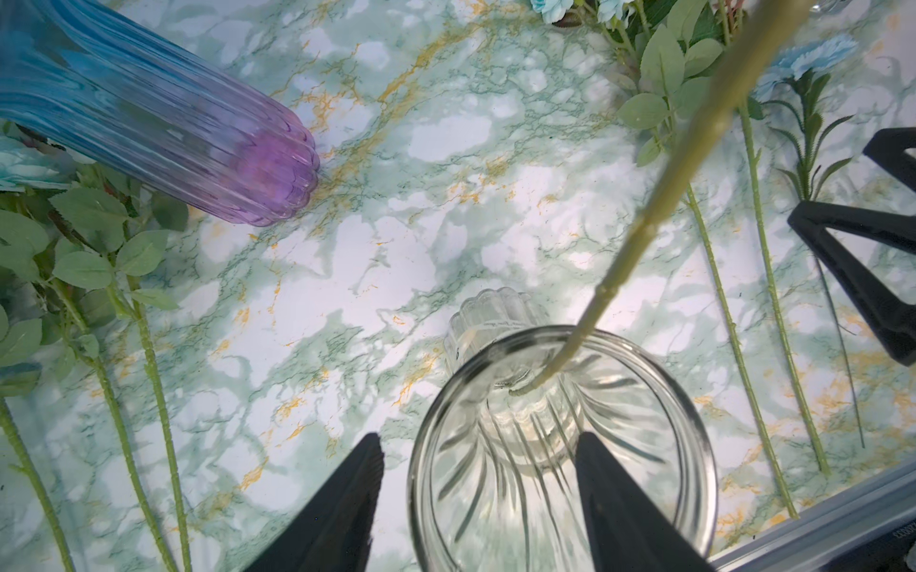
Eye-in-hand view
Operator: If you push the bloom at [816, 56] toward the centre of the photo, on which side of it are you, left or right?
Robot: Right
Operator: To tow the bloom at [816, 56] further from the centre of the photo, which side of it should the rope be tied to, right or left?
Robot: Right
